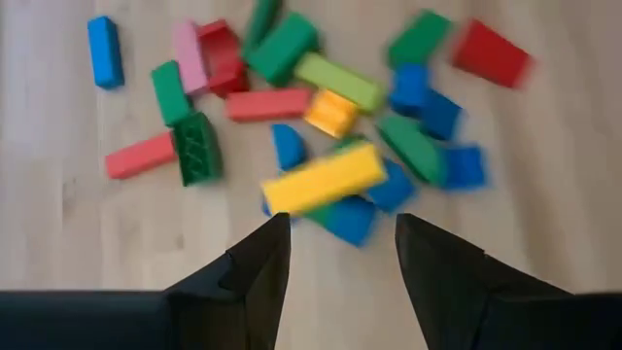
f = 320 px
What's the distance between the gripper's fingertips and the yellow long block at 326,177 (inches)? Round it. Number only. -> 5
